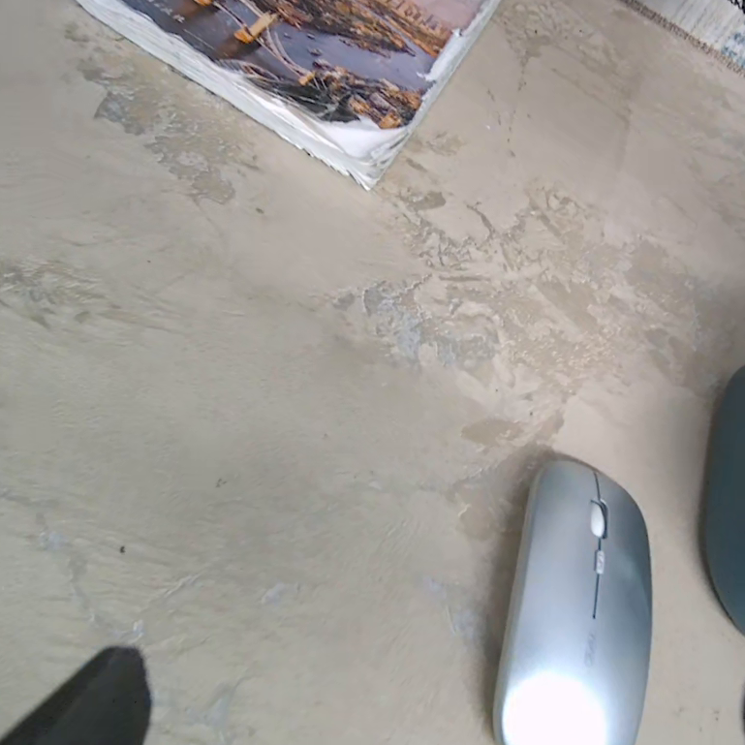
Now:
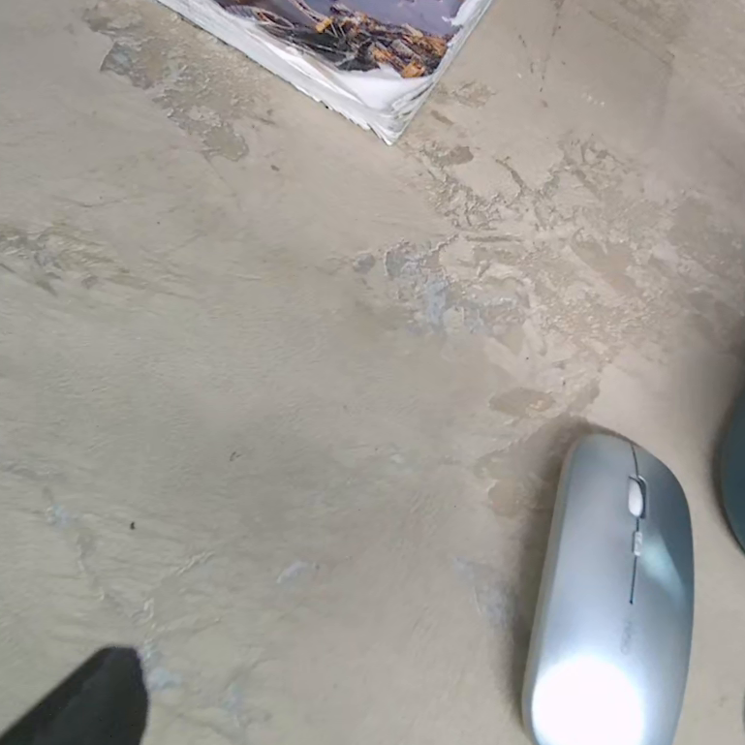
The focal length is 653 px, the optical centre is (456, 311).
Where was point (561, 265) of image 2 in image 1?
[527, 303]
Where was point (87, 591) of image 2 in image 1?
[78, 613]
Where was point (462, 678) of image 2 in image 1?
[437, 693]
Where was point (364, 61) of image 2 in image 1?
[345, 113]
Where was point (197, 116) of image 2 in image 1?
[186, 161]
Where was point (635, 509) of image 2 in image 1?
[597, 530]
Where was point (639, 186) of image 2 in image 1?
[600, 230]
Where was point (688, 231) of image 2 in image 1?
[644, 272]
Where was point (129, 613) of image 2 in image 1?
[118, 634]
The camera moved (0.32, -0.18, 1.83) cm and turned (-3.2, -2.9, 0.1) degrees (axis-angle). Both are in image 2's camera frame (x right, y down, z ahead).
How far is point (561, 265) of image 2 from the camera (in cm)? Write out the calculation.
Match in image 1: (527, 303)
Lens distortion: small
Without the rotation = (527, 303) rotated by (3.2, 2.9, -0.1) degrees = (561, 266)
Disparity in y = 266 - 265 = 1 px, too small to triangulate
Estimated depth ≈ 30.2 cm
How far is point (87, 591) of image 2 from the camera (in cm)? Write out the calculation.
Match in image 1: (78, 613)
Lens distortion: small, but non-square pixels can throw off triangulation
Estimated depth ≈ 19.4 cm
